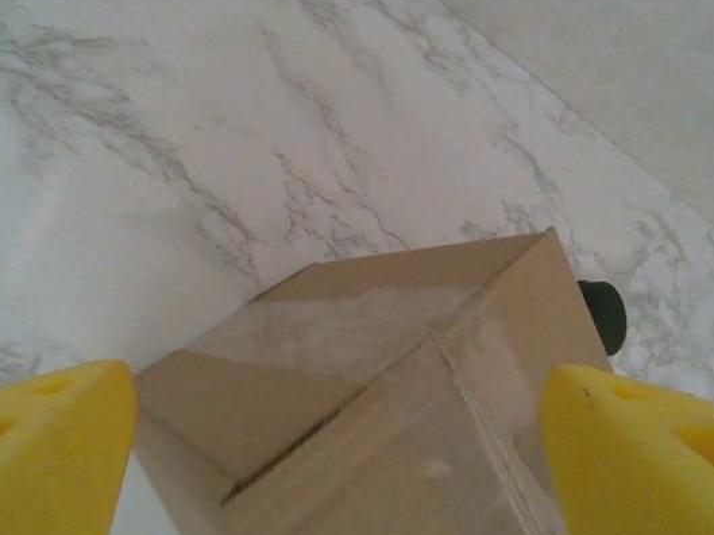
Sideways distance, fingertips to the box at 357,411 (m)? Reply in plain English. Answer: The side offset from the fingertips to the box at 357,411 works out to 0.004 m right.
In image space from the wrist cam, does the gripper go up or down toward the box at 357,411? Reply in plain English. Answer: To aim directly at the box at 357,411, the end effector must shift, in its own camera frame, down.
What's the remaining forward stroke to the box at 357,411 (m)? Reply in plain English. Answer: In the gripper's forward direction, the gap from the tips to the box at 357,411 measures 0.019 m.
